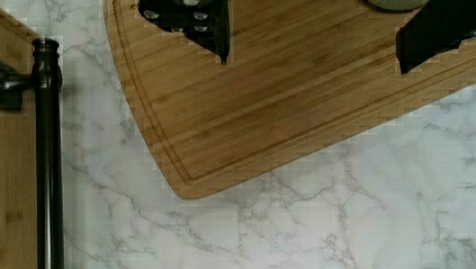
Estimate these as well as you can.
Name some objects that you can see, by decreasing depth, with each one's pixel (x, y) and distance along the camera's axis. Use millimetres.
1. wooden cutting board: [301, 77]; 401 mm
2. wooden cutting board: [18, 210]; 350 mm
3. black metal rail: [45, 77]; 347 mm

